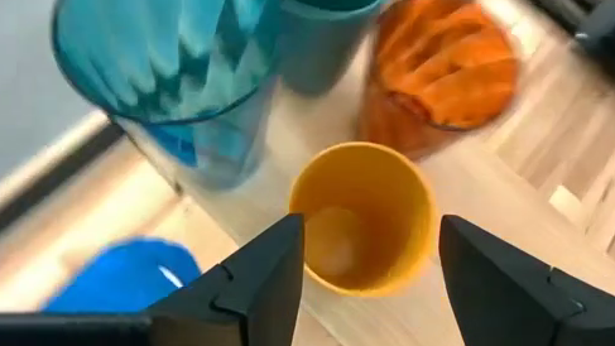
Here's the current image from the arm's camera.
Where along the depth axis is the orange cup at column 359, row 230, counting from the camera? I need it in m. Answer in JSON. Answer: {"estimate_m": 0.31}
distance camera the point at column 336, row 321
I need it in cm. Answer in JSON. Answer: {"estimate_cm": 29}
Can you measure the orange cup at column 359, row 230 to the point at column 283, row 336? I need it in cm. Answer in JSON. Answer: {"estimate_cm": 23}
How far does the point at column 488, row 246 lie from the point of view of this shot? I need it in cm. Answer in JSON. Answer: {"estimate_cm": 8}
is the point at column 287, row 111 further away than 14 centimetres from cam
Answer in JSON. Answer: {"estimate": true}
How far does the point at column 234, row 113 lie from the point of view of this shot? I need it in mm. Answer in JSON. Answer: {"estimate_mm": 170}
